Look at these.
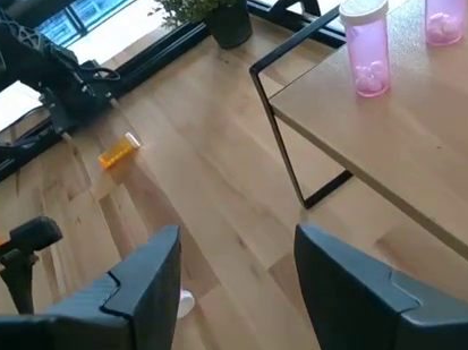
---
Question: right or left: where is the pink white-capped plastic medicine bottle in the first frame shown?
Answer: right

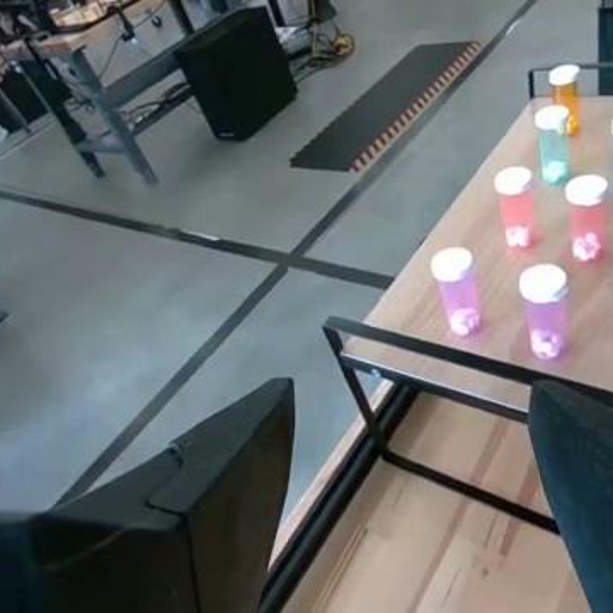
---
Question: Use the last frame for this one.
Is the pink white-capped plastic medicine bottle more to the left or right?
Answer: right

